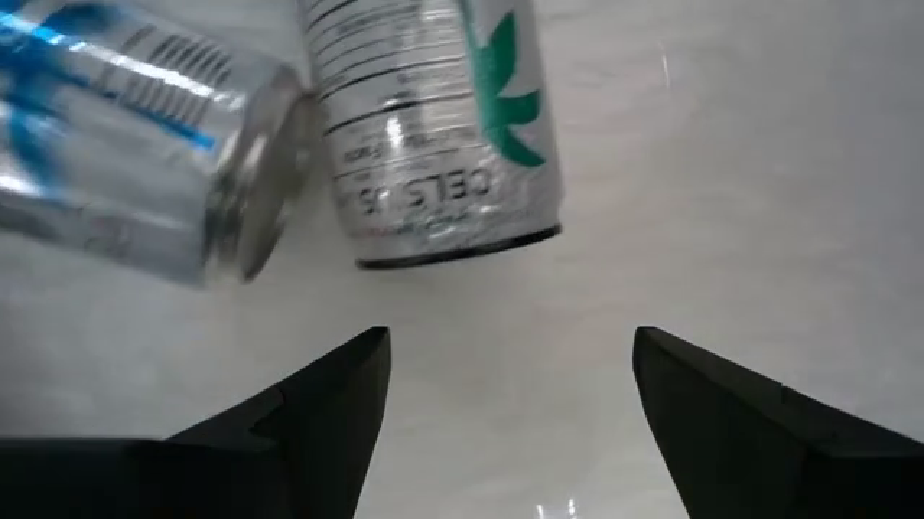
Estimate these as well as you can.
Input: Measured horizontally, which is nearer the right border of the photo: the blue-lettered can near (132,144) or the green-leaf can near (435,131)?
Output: the green-leaf can
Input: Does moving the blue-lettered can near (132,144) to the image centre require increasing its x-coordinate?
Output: yes
